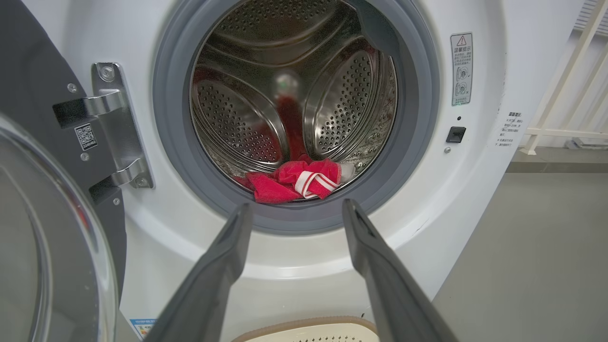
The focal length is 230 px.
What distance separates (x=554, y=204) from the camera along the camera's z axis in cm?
97.7

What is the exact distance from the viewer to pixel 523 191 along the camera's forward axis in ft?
3.404

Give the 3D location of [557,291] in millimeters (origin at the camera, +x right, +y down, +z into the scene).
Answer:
(700, 348, 591)

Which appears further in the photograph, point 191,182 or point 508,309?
point 508,309

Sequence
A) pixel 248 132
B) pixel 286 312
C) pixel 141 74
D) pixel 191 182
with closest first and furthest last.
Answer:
pixel 141 74, pixel 191 182, pixel 286 312, pixel 248 132

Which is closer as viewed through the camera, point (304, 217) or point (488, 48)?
point (488, 48)

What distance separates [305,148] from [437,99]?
380 millimetres

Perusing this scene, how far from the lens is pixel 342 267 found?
365 millimetres

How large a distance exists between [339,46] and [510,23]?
0.316m

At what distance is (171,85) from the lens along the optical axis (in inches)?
8.53

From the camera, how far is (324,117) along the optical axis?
0.586 m

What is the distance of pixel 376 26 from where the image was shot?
254 mm

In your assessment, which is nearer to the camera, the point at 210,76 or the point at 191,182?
the point at 191,182

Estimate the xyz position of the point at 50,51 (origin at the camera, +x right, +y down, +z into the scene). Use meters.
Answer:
(-0.172, -0.077, 0.147)

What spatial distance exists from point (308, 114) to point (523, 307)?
72.5 cm

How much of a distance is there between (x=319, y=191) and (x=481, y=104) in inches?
9.41

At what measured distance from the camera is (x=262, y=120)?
57.4 cm

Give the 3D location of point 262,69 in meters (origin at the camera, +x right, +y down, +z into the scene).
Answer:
(-0.088, -0.208, 0.506)

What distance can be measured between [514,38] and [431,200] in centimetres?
21.4

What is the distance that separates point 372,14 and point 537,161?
1364 mm

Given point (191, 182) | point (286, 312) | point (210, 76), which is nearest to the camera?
point (191, 182)

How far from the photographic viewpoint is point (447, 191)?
325mm

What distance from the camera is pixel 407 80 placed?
0.269 meters
